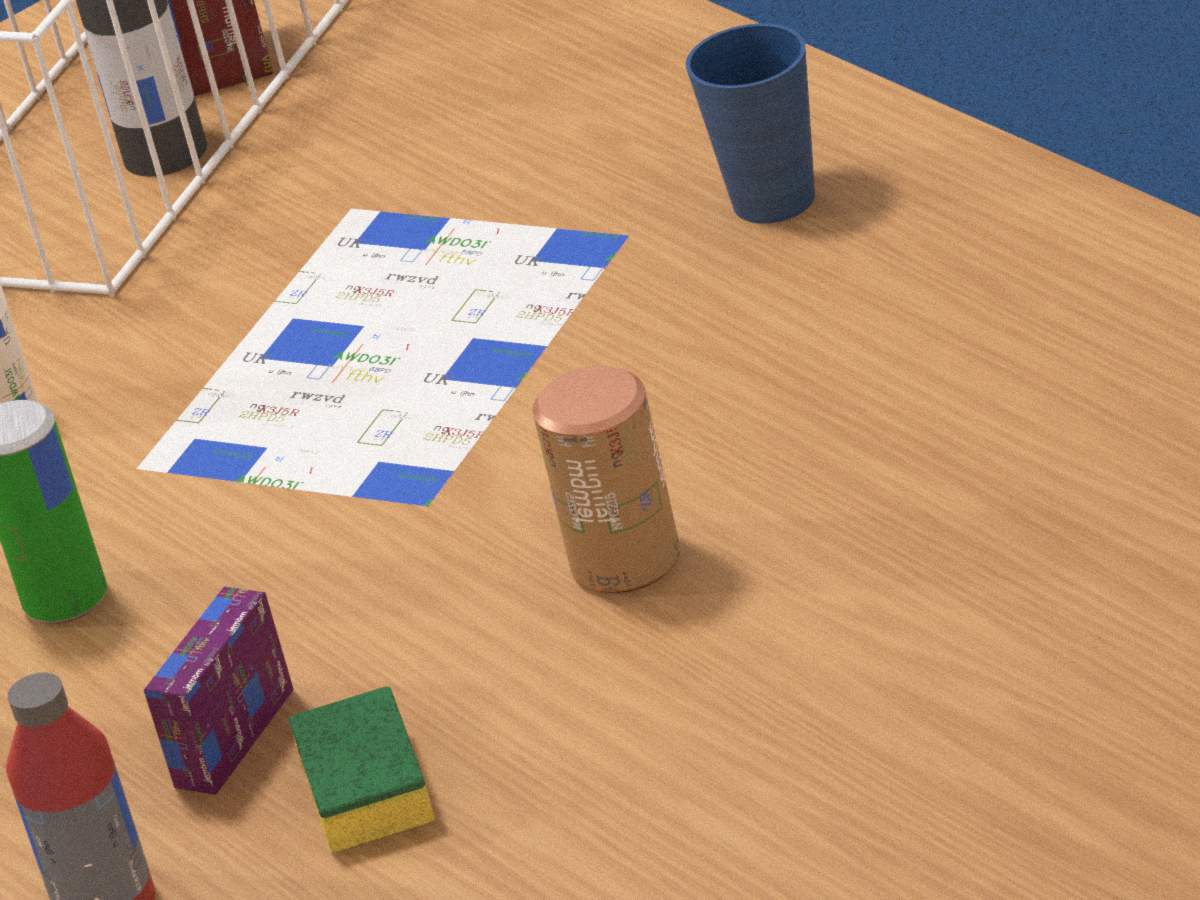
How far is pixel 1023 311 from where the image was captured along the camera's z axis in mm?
2784

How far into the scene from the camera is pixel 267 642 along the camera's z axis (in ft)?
8.452

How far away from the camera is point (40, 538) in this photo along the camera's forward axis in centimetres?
266.7

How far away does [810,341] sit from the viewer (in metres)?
2.801

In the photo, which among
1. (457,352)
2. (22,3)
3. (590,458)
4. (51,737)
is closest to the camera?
(51,737)

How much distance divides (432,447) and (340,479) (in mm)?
61

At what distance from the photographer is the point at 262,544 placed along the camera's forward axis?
2735 mm

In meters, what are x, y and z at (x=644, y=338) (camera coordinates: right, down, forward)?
(0.028, -0.070, 2.839)

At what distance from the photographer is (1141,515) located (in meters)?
2.593

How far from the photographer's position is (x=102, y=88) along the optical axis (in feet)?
10.156

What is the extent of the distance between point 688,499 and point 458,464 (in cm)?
16.0

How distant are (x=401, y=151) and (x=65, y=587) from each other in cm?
52.0

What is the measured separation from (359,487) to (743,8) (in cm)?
222.1

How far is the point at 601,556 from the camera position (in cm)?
260.8

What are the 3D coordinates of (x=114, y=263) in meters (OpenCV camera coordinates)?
(-0.328, -0.126, 3.034)

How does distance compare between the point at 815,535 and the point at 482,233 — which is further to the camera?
the point at 482,233

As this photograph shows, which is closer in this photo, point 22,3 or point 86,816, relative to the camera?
point 86,816
